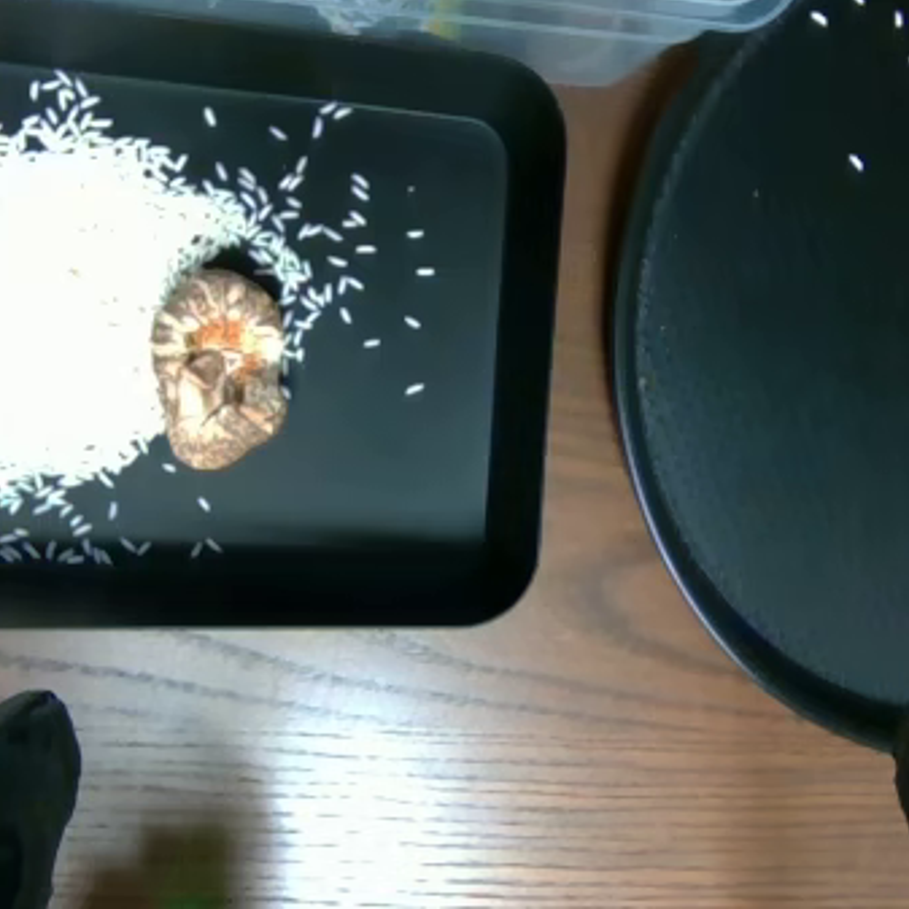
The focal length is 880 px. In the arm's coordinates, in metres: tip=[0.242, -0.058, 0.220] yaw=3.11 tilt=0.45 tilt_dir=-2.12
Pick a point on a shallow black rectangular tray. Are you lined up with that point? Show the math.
Shallow black rectangular tray: at (378, 513)
Going straight down, the gripper lands at: (341, 472)
Error right in the picture: about 0.013 m
Error up in the picture: about -0.016 m
Picture right, in the arm's axes = (cos(yaw), sin(yaw)) = (cos(3.11), sin(3.11)) = (-1.000, 0.032)
Picture up, in the arm's axes = (-sin(yaw), cos(yaw)) = (-0.032, -1.000)
Move = error right * picture right + error up * picture up = 0.013 * (-1.000, 0.032) + (-0.016) * (-0.032, -1.000) = (-0.012, 0.016) m
Goal = tip + move = (0.242, -0.058) + (-0.012, 0.016) = (0.230, -0.042) m
Length of the move = sqrt((-0.012)^2 + 0.016^2) = 0.02000 m
Lined up (within 0.02 m)? 0.02000 >= 0.02, so no
